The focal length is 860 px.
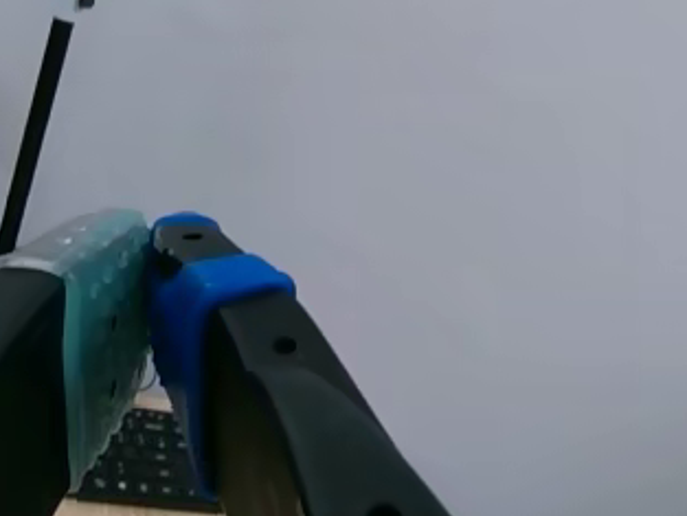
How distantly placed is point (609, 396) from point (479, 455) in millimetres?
134

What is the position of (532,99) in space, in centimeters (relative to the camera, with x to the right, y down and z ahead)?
(15.9, -13.6, 75.7)

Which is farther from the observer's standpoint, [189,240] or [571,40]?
[571,40]

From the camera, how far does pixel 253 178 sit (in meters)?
0.859

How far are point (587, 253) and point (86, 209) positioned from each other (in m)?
0.520

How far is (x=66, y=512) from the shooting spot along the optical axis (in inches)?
26.16

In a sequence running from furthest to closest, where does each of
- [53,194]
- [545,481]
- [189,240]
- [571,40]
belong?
1. [53,194]
2. [545,481]
3. [571,40]
4. [189,240]

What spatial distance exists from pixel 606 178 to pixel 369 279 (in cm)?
23.3

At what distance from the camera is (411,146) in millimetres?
800

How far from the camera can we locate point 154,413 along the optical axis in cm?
78.8

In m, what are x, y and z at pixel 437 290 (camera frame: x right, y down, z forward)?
(0.086, 0.030, 0.825)

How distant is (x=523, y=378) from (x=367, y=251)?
0.184 meters

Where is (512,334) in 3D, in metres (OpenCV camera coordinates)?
(0.151, 0.069, 0.810)

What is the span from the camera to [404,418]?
34.04 inches

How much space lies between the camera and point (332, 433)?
0.253 feet

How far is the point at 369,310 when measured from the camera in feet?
2.795

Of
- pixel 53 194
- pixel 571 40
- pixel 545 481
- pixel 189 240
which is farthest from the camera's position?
pixel 53 194

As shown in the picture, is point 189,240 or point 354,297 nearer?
point 189,240

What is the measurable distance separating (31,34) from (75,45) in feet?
0.217

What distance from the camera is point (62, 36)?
69.6 centimetres

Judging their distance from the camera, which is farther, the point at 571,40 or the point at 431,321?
the point at 431,321

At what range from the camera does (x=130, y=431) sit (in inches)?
29.75

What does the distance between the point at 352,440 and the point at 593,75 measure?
711 millimetres
